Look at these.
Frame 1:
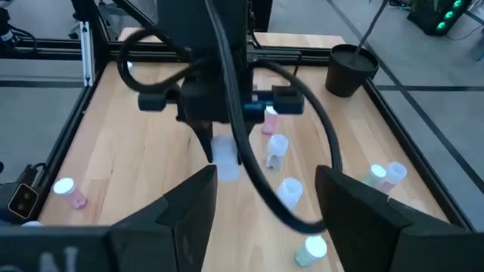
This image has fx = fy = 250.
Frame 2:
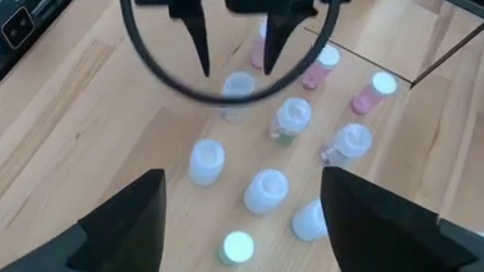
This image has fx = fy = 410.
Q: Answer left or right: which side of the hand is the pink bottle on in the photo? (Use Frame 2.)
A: right
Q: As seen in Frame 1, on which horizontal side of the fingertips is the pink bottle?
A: left
